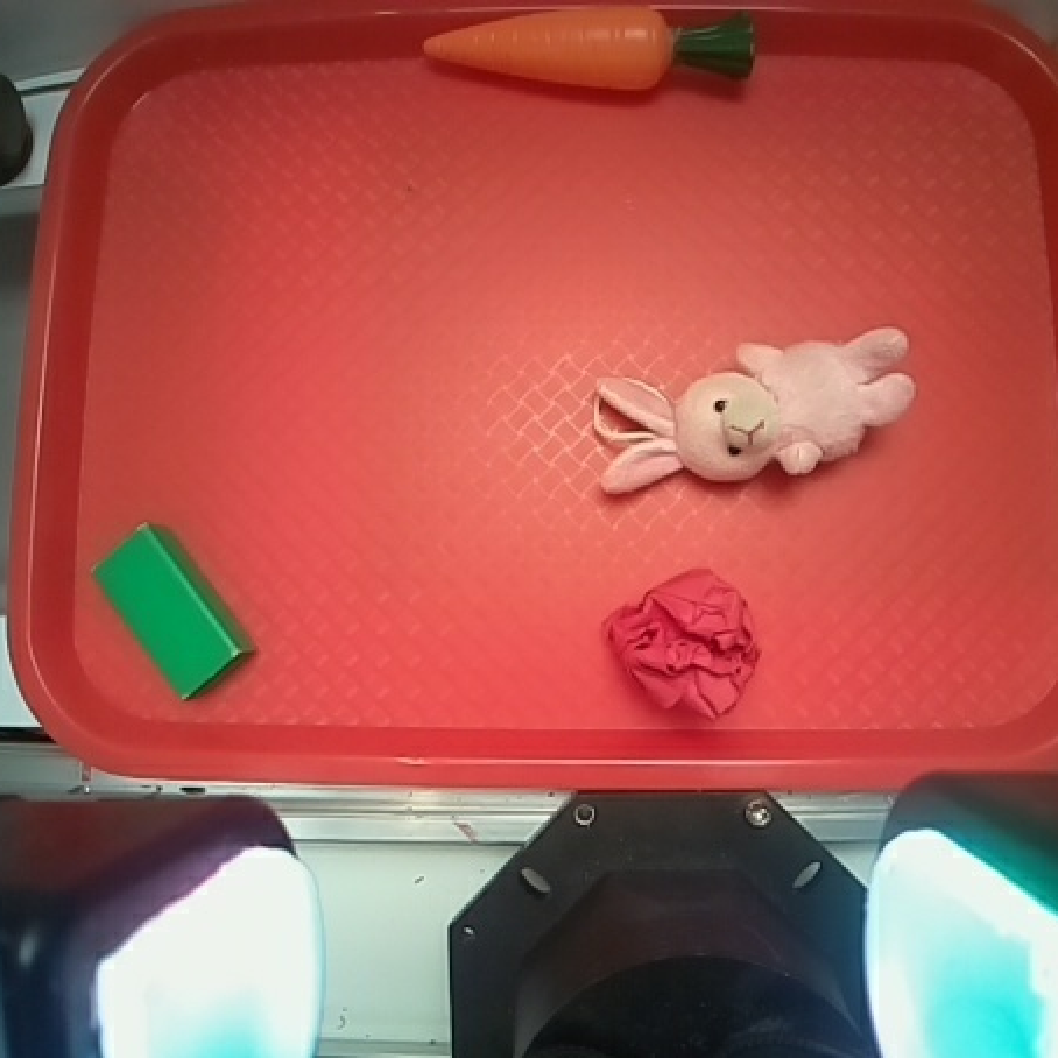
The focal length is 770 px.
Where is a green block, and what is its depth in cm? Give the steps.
Pixel: (173, 609)
Edge pixels: (122, 542), (219, 676)
Apparent span = sqrt((219 - 122)^2 + (676 - 542)^2) = 165 px
Real span: about 6.2 cm
Distance = focal length * real span / apparent span = 770 * 6.2 / 165 = 28.9 cm
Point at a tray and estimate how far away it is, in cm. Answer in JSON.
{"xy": [553, 751], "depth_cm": 27.1}
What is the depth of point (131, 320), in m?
0.294
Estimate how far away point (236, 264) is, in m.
0.295
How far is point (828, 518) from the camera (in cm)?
28.3
